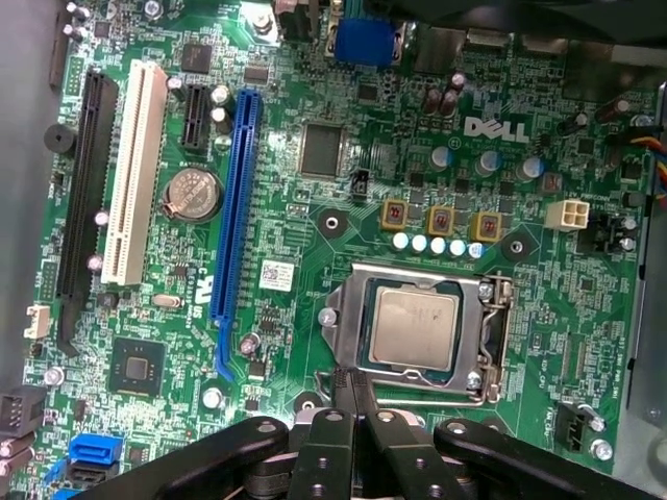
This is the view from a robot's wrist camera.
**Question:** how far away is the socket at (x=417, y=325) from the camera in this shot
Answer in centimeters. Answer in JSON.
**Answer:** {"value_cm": 16.3}

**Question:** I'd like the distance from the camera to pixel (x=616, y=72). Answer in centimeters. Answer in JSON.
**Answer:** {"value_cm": 15.0}

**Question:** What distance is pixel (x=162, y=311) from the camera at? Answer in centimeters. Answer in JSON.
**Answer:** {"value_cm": 17.0}

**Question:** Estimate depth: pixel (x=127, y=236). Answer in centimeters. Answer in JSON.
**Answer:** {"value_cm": 15.7}

